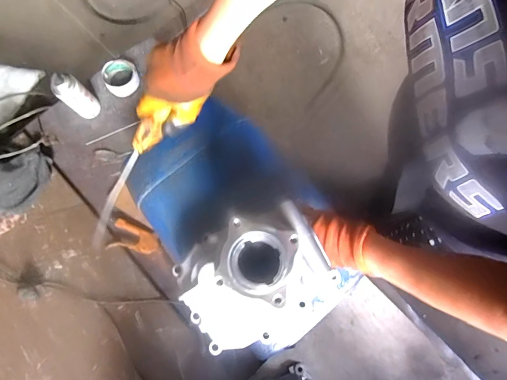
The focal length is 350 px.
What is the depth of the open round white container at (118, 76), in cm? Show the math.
Edge pixels: (102, 78), (140, 78)
Real size ≈ 10.4 cm
Apparent size = 140 − 102 = 38 px
Distance from the camera = focal length × real size ÷ apparent size = 350 × 10.4 ÷ 38 = 95.8 cm
